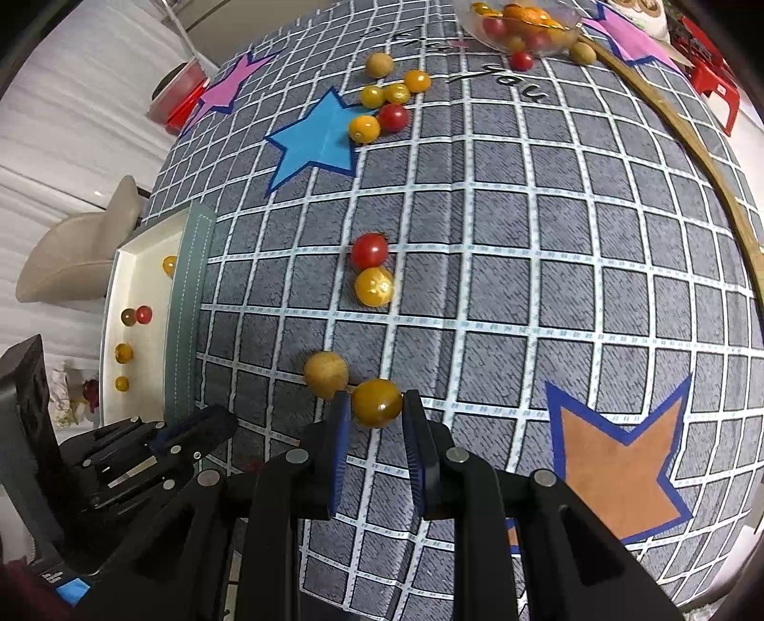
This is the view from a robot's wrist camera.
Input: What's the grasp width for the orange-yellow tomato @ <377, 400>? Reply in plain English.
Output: I'd put it at 0.8 inches.
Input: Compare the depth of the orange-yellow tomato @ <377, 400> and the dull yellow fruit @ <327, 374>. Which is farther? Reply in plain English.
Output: That's the dull yellow fruit.
